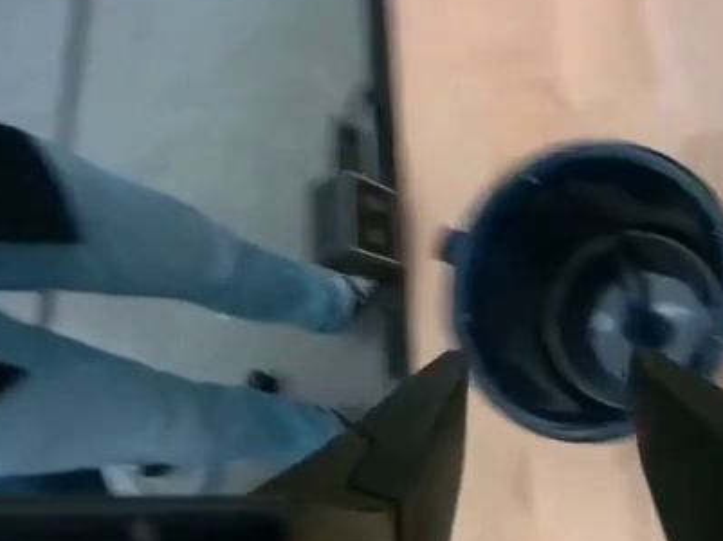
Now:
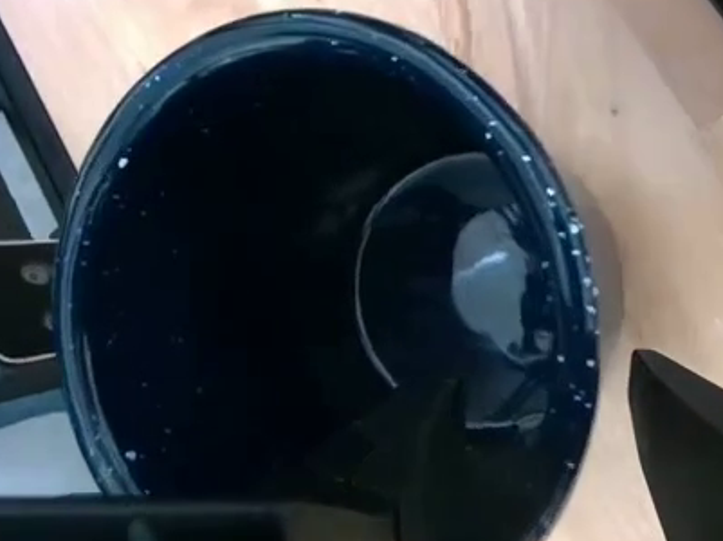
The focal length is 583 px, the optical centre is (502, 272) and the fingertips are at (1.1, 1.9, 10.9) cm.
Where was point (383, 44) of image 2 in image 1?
[677, 174]
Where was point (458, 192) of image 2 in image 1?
[648, 255]
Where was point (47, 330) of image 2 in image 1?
[376, 240]
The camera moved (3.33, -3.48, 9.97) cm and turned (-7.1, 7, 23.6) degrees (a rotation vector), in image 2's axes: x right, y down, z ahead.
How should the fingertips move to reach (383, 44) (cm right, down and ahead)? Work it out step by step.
Same point in image 1: (677, 174)
Lens distortion: small
With the camera's turn undone = (677, 174) rotated by (7.1, -7, -23.6) degrees = (540, 54)
Disparity in x = 540 - 383 = 157 px
Pixels from centre = 540 - 502 = 38 px
Depth = (focal length × move right - pixels from centre × move ahead) / disparity = (583 × 3.33 - 38 × 9.97) / 157 = (1941.39 - 378.86) / 157 = 1562.53 / 157 = 10.0 cm
Right of the camera = (x - centre x) × depth / focal length = (383 - 502) × 10.0 / 583 = -2.0 cm
Down from the camera = (y - centre y) × depth / focal length = (44 - 272) × 10.0 / 583 = -3.9 cm
Offset = (right, down, depth) - fingertips = (-2.0, -3.9, 10.0) - (1.1, 1.9, 10.9) = (-3.1, -5.8, -0.9) cm
Between the fingers? no
